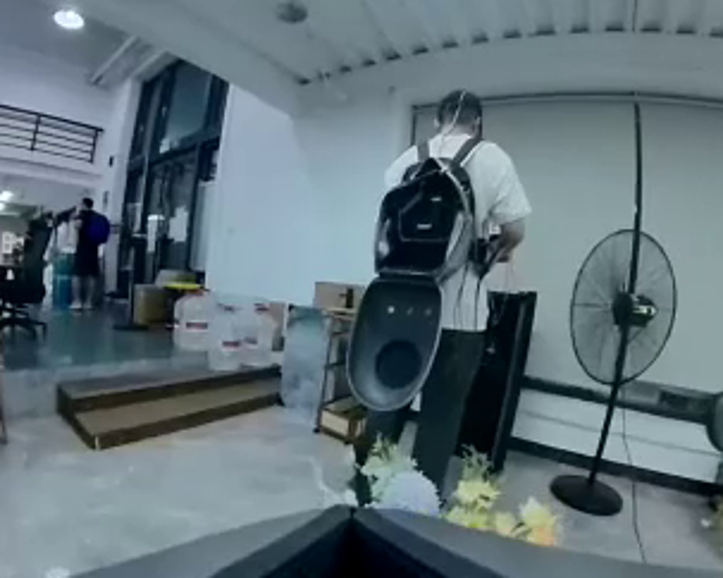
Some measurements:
(1) At what distance from the camera does the spot at <356, 132> appear? A rough figure will do.
Solution: Depth: 3.1 meters.
(2) So how far away from us is the spot at <20, 335> in this picture? A rough figure will do.
Solution: It's 2.4 meters away.
(3) Q: distance between the spot at <20, 335> and the spot at <313, 211>? A rough figure will do.
Solution: 2.9 meters or so.
(4) Tell me: the spot at <313, 211> or the spot at <175, 261>, which is nearer the camera?
Solution: The closer one is the spot at <313, 211>.
